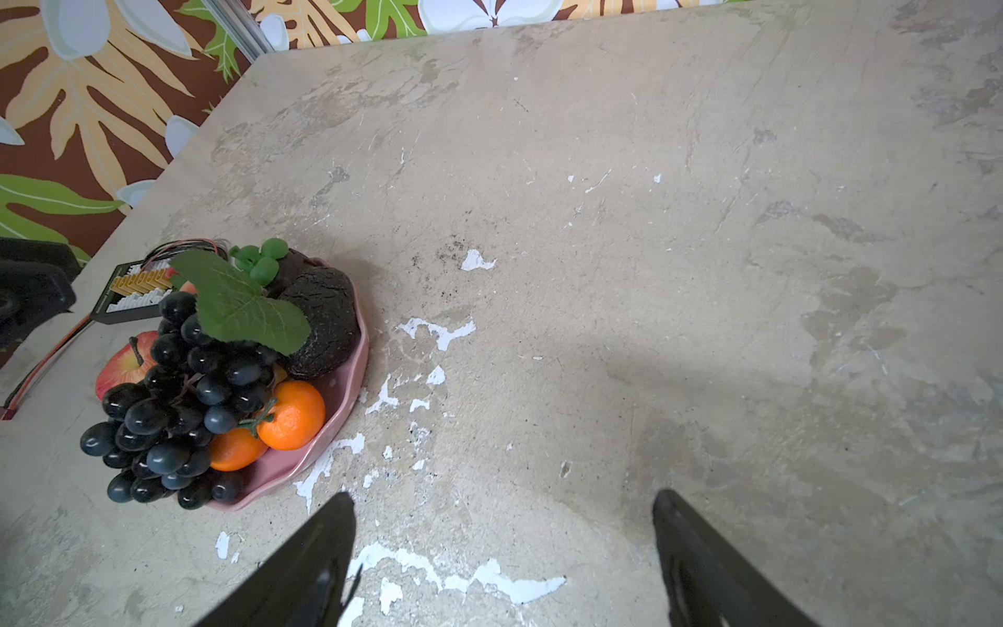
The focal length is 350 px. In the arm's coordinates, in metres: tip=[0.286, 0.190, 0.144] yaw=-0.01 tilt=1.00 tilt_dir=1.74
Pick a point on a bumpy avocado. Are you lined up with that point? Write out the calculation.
Bumpy avocado: at (325, 321)
Where the gripper would land if lowered straight down: (559, 521)
Error right in the picture ≈ -0.150 m
Error up in the picture ≈ 0.114 m
Picture right, in the arm's axes = (cos(yaw), sin(yaw)) = (cos(-0.01), sin(-0.01)) = (1.000, -0.010)
Picture up, in the arm's axes = (-sin(yaw), cos(yaw)) = (0.010, 1.000)
Move = error right × picture right + error up × picture up = -0.150 × (1.000, -0.010) + 0.114 × (0.010, 1.000) = (-0.149, 0.116) m
Goal = tip + move = (0.286, 0.190) + (-0.149, 0.116) = (0.137, 0.306) m
Distance to move = √((-0.149)² + 0.116²) = 0.189 m
Lined up (within 0.02 m)? 0.189 ≥ 0.02, so no
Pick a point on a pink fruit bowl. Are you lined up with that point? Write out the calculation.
Pink fruit bowl: at (347, 375)
Where the gripper would land if lowered straight down: (559, 521)
Error right in the picture ≈ -0.158 m
Error up in the picture ≈ 0.092 m
Picture right, in the arm's axes = (cos(yaw), sin(yaw)) = (cos(-0.01), sin(-0.01)) = (1.000, -0.010)
Picture up, in the arm's axes = (-sin(yaw), cos(yaw)) = (0.010, 1.000)
Move = error right × picture right + error up × picture up = -0.158 × (1.000, -0.010) + 0.092 × (0.010, 1.000) = (-0.157, 0.094) m
Goal = tip + move = (0.286, 0.190) + (-0.157, 0.094) = (0.129, 0.284) m
Distance to move = √((-0.157)² + 0.094²) = 0.183 m
Lined up (within 0.02 m)? 0.183 ≥ 0.02, so no
